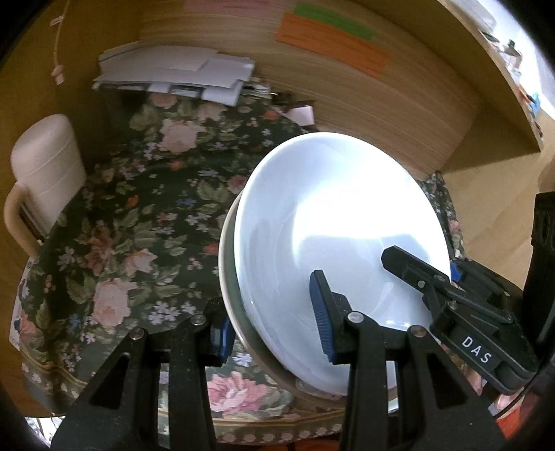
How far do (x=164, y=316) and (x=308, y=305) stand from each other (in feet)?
0.435

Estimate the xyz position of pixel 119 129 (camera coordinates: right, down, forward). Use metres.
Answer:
(-0.216, -0.128, 0.211)

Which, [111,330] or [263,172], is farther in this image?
[111,330]

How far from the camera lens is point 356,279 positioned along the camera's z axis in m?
0.137

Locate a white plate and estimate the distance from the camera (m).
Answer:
(332,215), 0.144 m

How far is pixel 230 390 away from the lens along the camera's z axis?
0.462ft

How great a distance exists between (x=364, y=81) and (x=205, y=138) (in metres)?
0.317

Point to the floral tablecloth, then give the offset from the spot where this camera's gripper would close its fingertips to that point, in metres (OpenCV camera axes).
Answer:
(131, 222), offset (-0.171, -0.036, 0.078)

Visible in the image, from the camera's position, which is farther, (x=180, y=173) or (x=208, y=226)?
(x=180, y=173)

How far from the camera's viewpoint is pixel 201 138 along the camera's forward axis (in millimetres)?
259

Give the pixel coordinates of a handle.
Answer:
(14, 215)

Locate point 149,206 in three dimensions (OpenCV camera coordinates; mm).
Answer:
(-160, -22, 231)

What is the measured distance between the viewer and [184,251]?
8.26 inches

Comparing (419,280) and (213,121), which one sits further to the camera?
(213,121)

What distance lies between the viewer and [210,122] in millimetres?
248

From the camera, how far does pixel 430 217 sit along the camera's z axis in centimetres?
12.7

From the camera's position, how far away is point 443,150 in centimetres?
42.2

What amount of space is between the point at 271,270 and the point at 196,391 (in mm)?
72

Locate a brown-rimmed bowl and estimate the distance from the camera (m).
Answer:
[227, 273], 0.079 m

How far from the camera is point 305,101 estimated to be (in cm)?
32.0

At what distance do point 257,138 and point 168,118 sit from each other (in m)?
0.131
